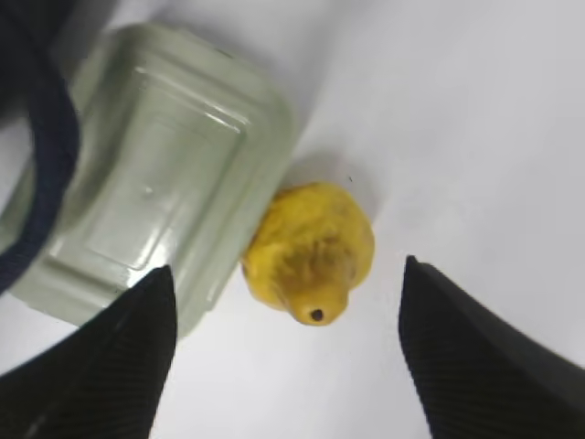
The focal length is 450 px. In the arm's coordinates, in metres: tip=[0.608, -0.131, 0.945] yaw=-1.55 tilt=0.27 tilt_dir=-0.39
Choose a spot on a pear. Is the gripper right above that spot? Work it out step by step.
Pear: pixel (311, 250)
Where the gripper would land: (264, 220)
Gap right in the image ≈ 0.022 m
Gap up in the image ≈ -0.012 m
Image right, in the arm's axes = (cos(yaw), sin(yaw)) = (cos(-1.55), sin(-1.55)) = (0.021, -1.000)
Image up, in the arm's axes = (-sin(yaw), cos(yaw)) = (1.000, 0.021)
Move = gap right × image right + gap up × image up = 0.022 × (0.021, -1.000) + (-0.012) × (1.000, 0.021) = (-0.012, -0.022) m
New position = tip + move = (0.608, -0.131) + (-0.012, -0.022) = (0.596, -0.153) m
Distance to move = √((-0.012)² + (-0.022)²) = 0.025 m
Lined up (within 0.02 m)? 0.025 ≥ 0.02, so no
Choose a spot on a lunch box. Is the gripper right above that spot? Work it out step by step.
Lunch box: pixel (164, 201)
Where the gripper would land: (264, 220)
Gap right in the image ≈ -0.046 m
Gap up in the image ≈ 0.011 m
Image right, in the arm's axes = (cos(yaw), sin(yaw)) = (cos(-1.55), sin(-1.55)) = (0.021, -1.000)
Image up, in the arm's axes = (-sin(yaw), cos(yaw)) = (1.000, 0.021)
Move = gap right × image right + gap up × image up = -0.046 × (0.021, -1.000) + 0.011 × (1.000, 0.021) = (0.010, 0.046) m
New position = tip + move = (0.608, -0.131) + (0.010, 0.046) = (0.618, -0.085) m
Distance to move = √(0.010² + 0.046²) = 0.047 m
Lined up (within 0.02 m)? 0.047 ≥ 0.02, so no
